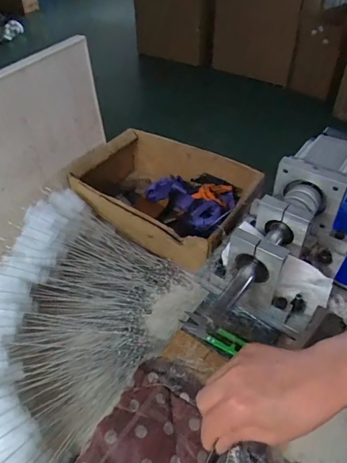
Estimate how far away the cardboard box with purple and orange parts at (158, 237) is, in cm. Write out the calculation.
Edges: (87, 152), (234, 225)
True span ≈ 28.4 cm
Apparent span = √((234 − 87)² + (225 − 152)²) = 164 px
Focal length ≈ 380 px
Distance = focal length × true span / apparent span = 380 × 28.4 / 164 = 65.8 cm
